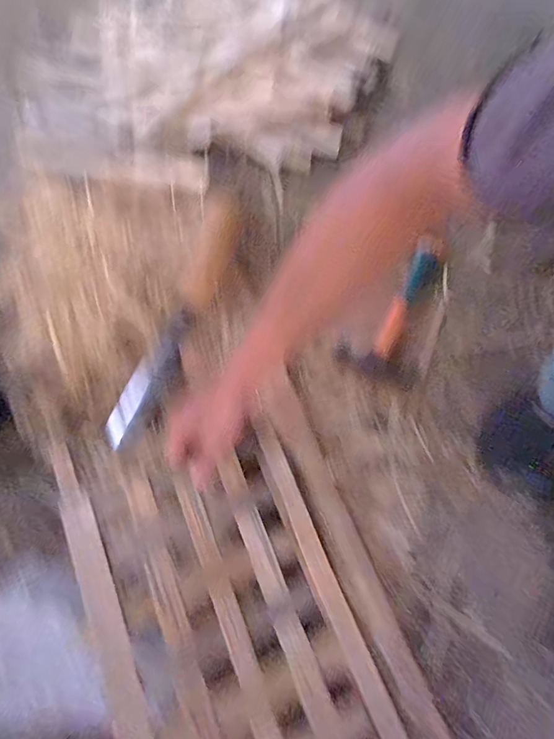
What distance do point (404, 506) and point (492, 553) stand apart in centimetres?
11.2

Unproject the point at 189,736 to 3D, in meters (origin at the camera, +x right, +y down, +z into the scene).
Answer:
(-0.074, 0.310, 0.352)

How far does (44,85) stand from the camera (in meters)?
0.706

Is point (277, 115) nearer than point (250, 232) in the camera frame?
No

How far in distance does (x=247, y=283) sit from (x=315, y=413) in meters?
0.187

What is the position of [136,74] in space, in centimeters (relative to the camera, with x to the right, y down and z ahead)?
(-23.0, -48.3, 68.1)

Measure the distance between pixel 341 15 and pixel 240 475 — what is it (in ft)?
2.364

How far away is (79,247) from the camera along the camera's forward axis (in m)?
0.495

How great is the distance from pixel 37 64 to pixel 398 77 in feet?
1.990

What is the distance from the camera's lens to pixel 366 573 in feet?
1.456

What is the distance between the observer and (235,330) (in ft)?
1.672

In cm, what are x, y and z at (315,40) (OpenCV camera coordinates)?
(6.2, -53.3, 67.5)

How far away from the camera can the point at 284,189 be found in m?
0.618

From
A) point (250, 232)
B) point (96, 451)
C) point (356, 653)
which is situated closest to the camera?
point (356, 653)

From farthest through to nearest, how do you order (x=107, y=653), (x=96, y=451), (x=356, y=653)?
1. (x=96, y=451)
2. (x=356, y=653)
3. (x=107, y=653)

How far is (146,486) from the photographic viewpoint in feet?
1.495

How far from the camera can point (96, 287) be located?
50.1cm

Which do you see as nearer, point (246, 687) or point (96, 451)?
point (246, 687)

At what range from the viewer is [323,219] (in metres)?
0.598

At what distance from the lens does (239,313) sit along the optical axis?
51.8cm

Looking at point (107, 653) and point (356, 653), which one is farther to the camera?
point (356, 653)

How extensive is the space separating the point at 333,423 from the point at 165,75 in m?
0.627

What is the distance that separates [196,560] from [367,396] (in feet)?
0.909
